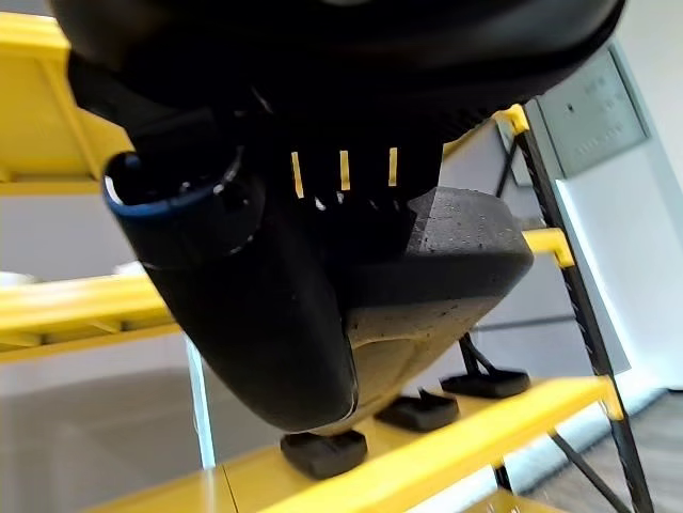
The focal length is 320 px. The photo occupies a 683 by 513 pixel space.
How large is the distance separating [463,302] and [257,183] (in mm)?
72

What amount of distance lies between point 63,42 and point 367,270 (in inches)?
13.85

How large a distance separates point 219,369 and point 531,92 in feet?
0.275

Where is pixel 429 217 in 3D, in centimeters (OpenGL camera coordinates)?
(2.6, 1.4, -9.4)

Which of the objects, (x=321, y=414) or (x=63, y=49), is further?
(x=63, y=49)

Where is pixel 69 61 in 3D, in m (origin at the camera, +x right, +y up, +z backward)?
(-0.040, 0.030, -0.048)

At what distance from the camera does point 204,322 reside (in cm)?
6.7

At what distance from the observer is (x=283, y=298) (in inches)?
2.63

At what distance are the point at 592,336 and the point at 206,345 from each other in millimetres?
813

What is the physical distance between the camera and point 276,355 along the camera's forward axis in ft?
0.247

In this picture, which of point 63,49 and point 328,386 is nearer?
point 328,386

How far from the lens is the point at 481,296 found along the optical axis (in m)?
0.099

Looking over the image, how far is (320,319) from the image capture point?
0.075 meters

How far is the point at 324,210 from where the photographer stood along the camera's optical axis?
3.52 inches

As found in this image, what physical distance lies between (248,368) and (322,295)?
0.081 ft

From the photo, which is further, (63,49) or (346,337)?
(63,49)

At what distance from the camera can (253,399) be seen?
0.082 meters

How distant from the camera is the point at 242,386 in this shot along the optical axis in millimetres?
79

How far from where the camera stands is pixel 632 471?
0.647m

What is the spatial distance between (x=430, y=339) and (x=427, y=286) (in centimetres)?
3.0

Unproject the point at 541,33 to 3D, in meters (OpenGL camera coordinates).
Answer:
(0.028, 0.033, -0.046)
